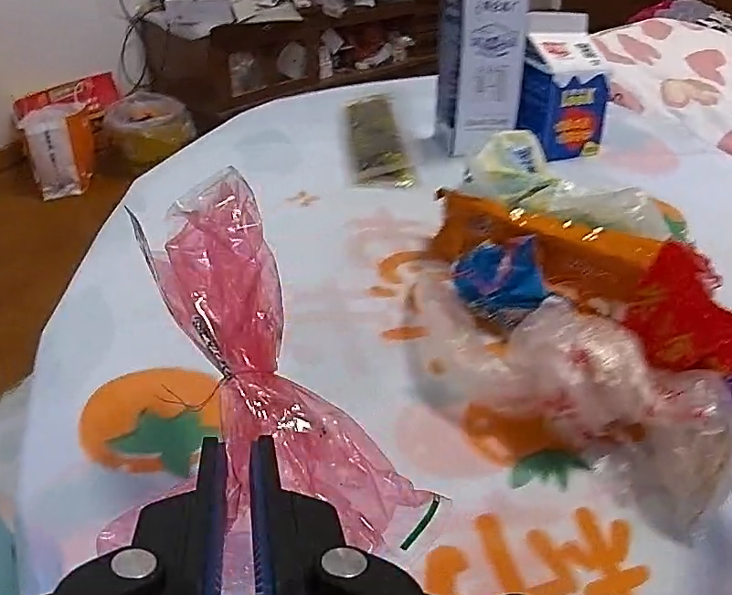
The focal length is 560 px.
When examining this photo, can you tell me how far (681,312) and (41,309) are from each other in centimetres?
127.1

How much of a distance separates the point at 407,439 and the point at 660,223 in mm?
202

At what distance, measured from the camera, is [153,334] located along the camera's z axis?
0.787 feet

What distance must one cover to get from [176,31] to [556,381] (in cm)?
179.2

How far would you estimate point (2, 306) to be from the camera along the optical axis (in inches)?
44.71

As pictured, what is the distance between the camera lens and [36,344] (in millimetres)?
1057

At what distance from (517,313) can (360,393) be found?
0.083 meters

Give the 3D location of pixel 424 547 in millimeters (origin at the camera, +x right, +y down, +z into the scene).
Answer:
(23, 83, 177)

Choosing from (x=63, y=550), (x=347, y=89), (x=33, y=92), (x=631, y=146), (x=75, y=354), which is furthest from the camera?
(x=33, y=92)

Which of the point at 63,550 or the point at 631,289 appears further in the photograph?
the point at 631,289

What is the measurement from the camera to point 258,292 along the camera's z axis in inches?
5.65

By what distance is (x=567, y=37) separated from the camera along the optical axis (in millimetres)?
392

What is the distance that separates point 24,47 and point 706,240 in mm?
1960

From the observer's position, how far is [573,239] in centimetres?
25.4

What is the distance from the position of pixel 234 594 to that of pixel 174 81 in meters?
1.928

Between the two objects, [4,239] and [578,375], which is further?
[4,239]

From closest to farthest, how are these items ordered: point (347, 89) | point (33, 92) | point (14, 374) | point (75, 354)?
point (75, 354), point (347, 89), point (14, 374), point (33, 92)

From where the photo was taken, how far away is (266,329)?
141 millimetres

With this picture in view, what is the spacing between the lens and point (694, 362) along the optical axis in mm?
205

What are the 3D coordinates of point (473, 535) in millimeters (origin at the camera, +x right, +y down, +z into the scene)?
(41, 81, 183)

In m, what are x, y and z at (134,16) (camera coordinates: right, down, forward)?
(-0.786, -1.040, 1.745)

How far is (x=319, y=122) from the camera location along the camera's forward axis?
42.8cm

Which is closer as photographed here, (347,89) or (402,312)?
(402,312)
